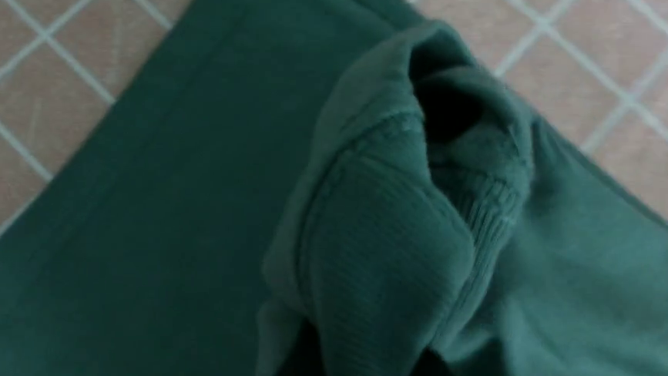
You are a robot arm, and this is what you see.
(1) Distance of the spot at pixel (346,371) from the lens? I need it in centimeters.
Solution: 9.2 centimeters
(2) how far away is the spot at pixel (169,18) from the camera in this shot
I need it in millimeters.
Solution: 298 millimeters
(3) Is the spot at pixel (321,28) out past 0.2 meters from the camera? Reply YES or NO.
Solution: YES
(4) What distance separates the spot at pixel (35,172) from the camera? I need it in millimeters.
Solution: 281 millimeters
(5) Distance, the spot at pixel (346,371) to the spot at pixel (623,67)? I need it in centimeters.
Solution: 26.2 centimeters
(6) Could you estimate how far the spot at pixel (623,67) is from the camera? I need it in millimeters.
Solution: 308 millimeters
